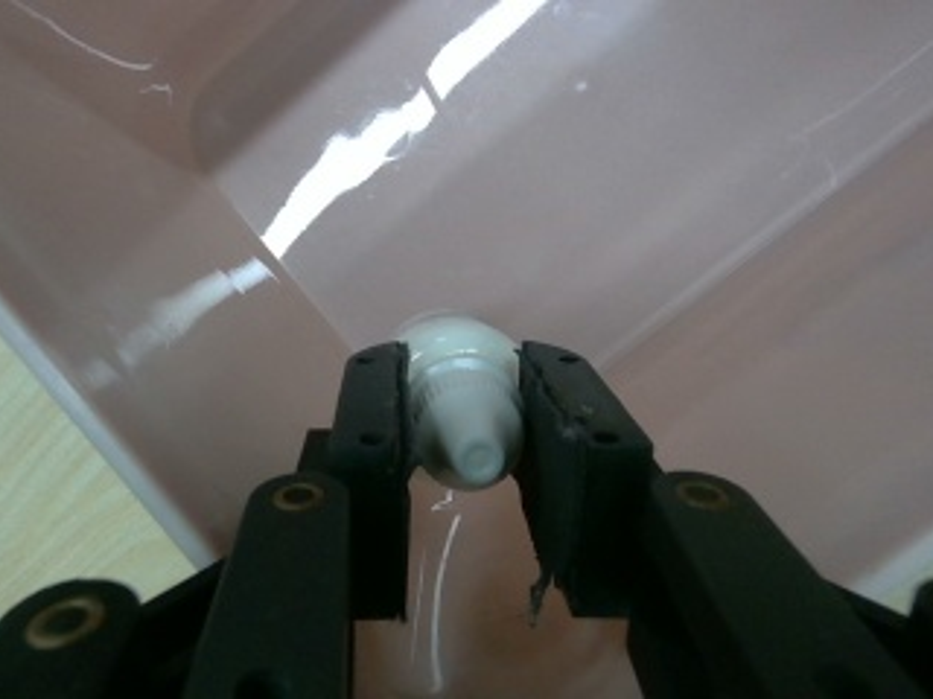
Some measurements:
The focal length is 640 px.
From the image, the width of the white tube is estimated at 0.016 meters.
